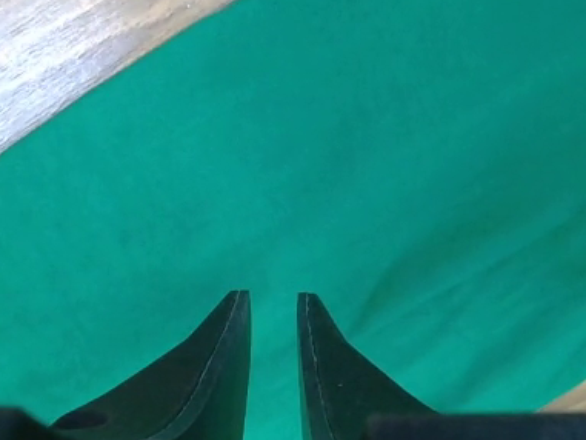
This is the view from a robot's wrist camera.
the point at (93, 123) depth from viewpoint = 17.2 cm.
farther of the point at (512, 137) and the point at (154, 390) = The point at (512, 137).
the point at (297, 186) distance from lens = 19.1 cm.
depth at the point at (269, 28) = 17.3 cm.
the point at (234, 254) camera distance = 19.4 cm.
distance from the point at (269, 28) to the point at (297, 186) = 4.8 cm.
